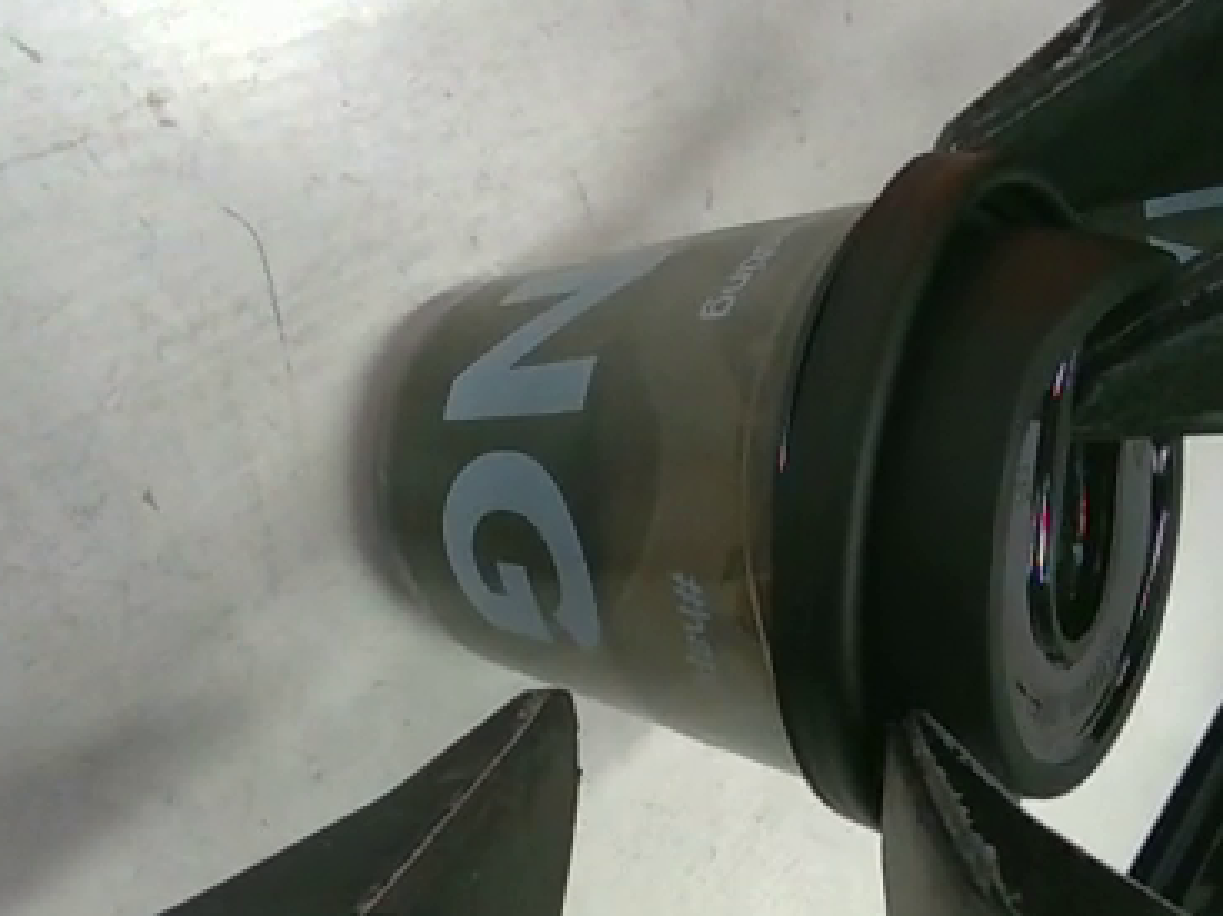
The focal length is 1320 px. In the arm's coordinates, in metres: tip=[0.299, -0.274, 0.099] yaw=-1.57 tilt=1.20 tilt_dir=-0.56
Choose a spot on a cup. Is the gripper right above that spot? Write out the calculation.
Cup: pixel (681, 517)
Going straight down, the gripper lands at: (725, 732)
Offset right in the picture ≈ -0.001 m
Offset up in the picture ≈ 0.025 m
Picture right, in the arm's axes = (cos(yaw), sin(yaw)) = (cos(-1.57), sin(-1.57)) = (0.001, -1.000)
Picture up, in the arm's axes = (-sin(yaw), cos(yaw)) = (1.000, 0.001)
Move = offset right × picture right + offset up × picture up = -0.001 × (0.001, -1.000) + 0.025 × (1.000, 0.001) = (0.025, 0.001) m
Goal = tip + move = (0.299, -0.274) + (0.025, 0.001) = (0.324, -0.273) m
Distance to move = √(0.025² + 0.001²) = 0.025 m
Lined up (within 0.02 m)? 0.025 ≥ 0.02, so no
